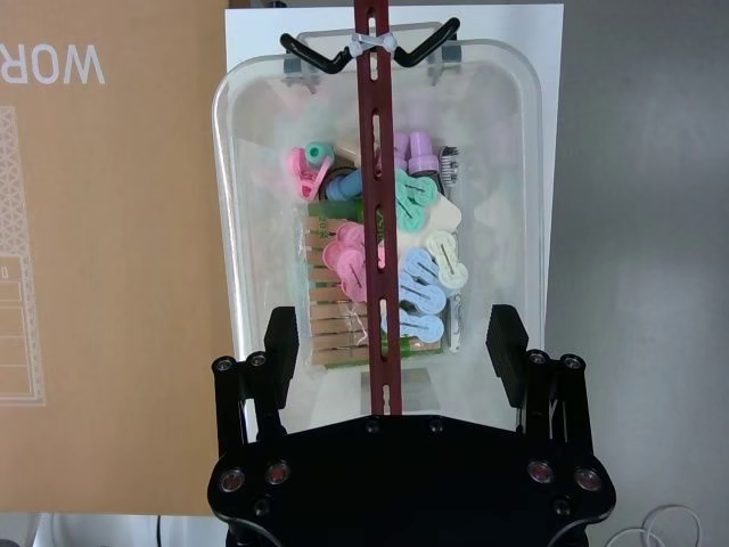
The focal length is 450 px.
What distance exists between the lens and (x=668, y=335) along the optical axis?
3.455ft

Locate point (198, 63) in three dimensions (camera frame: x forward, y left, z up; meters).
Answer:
(0.445, 0.163, 0.211)

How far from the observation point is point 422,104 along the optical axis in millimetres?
378

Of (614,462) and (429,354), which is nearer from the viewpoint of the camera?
(429,354)

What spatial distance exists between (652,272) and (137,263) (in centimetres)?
107.9

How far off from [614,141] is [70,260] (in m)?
1.069

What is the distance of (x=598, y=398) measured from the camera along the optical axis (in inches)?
42.59

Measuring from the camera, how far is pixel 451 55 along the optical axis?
26.1cm

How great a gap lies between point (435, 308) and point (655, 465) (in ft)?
3.488

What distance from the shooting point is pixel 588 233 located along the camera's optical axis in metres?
1.038

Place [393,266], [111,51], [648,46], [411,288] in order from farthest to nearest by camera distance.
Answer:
[648,46]
[111,51]
[411,288]
[393,266]

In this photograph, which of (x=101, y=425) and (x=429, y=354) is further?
(x=101, y=425)

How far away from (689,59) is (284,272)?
3.519 feet

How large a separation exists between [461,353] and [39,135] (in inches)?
19.06

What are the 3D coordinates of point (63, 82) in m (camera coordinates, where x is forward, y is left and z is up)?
(0.450, 0.304, 0.195)

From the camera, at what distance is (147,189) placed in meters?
0.464

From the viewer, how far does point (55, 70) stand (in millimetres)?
448

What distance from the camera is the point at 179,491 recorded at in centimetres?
51.3

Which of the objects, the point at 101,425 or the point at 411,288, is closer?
the point at 411,288

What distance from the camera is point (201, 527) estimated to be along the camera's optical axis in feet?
2.326

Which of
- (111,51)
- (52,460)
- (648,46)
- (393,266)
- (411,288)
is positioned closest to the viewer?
(393,266)

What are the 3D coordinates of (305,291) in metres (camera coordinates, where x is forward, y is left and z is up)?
(0.405, 0.051, -0.015)
